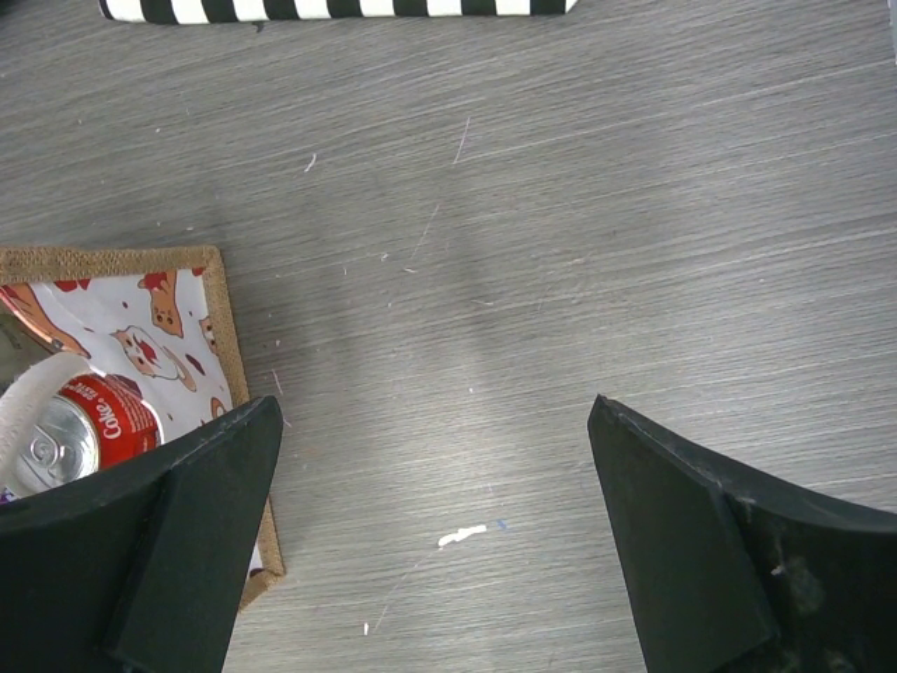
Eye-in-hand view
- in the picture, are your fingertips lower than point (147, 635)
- no
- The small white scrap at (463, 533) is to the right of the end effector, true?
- yes
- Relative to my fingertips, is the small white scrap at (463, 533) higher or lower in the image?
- lower
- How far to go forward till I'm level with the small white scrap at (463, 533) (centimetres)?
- 4.7 centimetres
